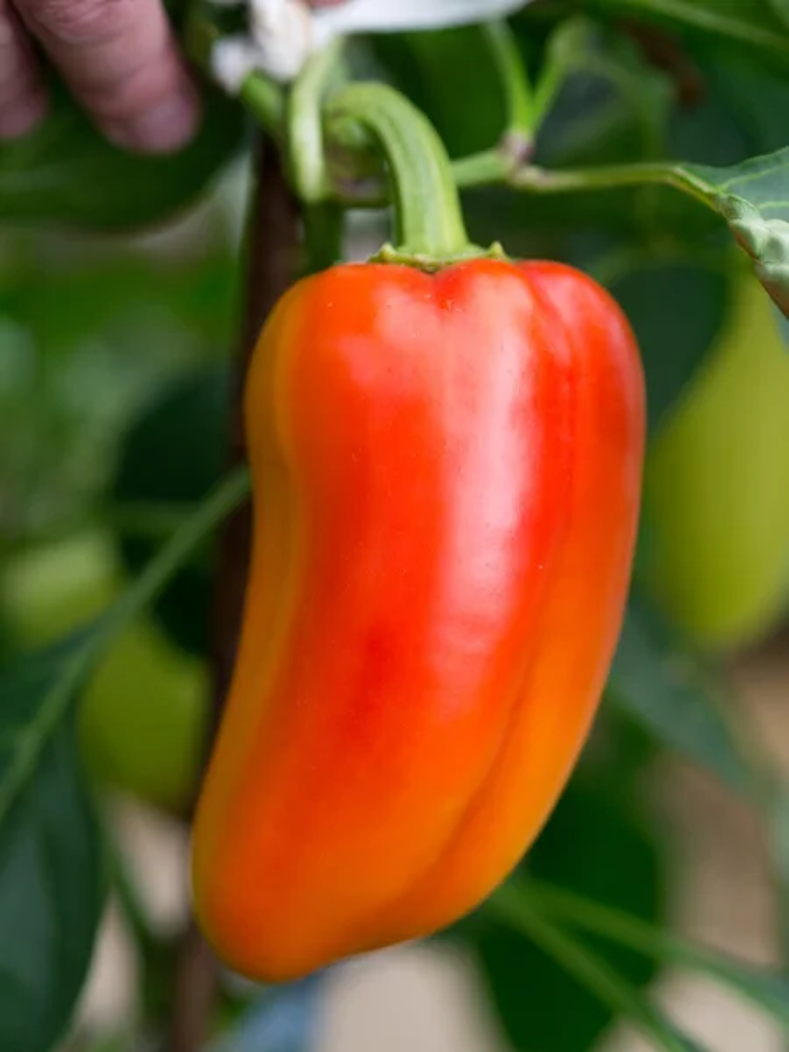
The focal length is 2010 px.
Lengthwise, the bell pepper located at [414, 600] comes in at around 4.6 inches.
The distance between the camera and the bell pepper located at [414, 600] comes out to 12.4 inches.
The bell pepper located at [414, 600] has a width of 2.3 inches.
